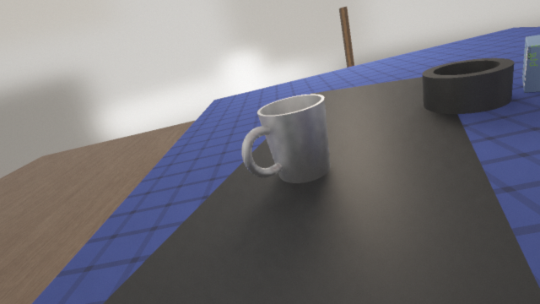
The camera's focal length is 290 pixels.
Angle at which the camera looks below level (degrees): 21
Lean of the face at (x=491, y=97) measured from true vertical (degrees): 0
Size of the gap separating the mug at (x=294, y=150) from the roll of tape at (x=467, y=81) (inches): 7.1
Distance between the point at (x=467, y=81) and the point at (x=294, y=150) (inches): 9.6
